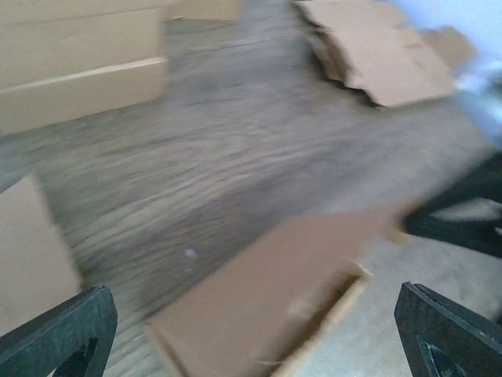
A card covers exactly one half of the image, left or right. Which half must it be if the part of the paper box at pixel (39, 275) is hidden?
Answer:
left
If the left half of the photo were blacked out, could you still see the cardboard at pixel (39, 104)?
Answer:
no
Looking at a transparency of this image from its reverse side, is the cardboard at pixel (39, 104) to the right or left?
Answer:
right
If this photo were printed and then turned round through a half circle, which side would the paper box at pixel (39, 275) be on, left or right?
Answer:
right
